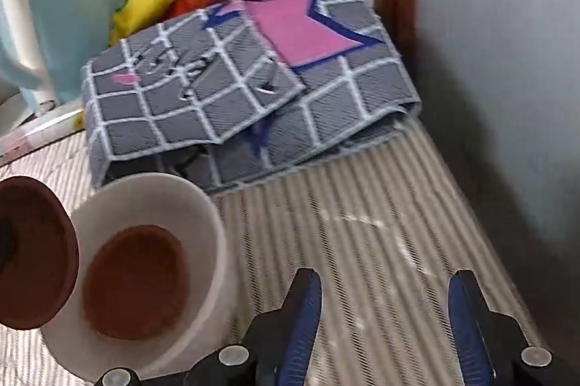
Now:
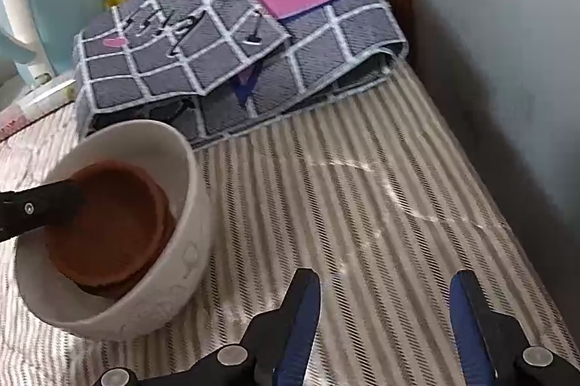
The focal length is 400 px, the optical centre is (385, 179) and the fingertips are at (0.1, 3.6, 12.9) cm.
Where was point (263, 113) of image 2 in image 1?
[277, 164]
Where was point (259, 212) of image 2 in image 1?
[277, 266]
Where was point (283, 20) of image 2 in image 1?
[297, 68]
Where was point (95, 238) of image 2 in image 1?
[115, 292]
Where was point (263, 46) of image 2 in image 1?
[277, 96]
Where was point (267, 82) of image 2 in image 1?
[281, 132]
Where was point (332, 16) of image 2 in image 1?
[346, 68]
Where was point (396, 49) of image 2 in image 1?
[409, 107]
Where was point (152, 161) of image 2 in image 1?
[173, 217]
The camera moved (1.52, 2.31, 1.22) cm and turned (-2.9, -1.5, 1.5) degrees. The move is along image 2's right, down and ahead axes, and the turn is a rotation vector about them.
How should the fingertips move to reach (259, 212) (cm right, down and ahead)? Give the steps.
Match in image 1: (277, 266)
Lens distortion: too large to triangulate
Depth ≈ 22.2 cm
Right of the camera ≈ -7.3 cm
Down from the camera ≈ 1.9 cm
Offset = (right, down, depth) - fingertips = (-7.3, 1.9, 22.2) - (0.1, 3.6, 12.9) = (-7.4, -1.7, 9.3) cm
Would closing now pinch that exact spot? no
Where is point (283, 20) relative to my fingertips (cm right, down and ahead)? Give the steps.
Match in image 1: (297, 68)
Lens distortion: too large to triangulate
Depth ≈ 28.3 cm
Right of the camera ≈ -7.8 cm
Down from the camera ≈ -12.2 cm
Offset = (right, down, depth) - fingertips = (-7.8, -12.2, 28.3) - (0.1, 3.6, 12.9) = (-7.9, -15.8, 15.4) cm
Would closing now pinch that exact spot? no
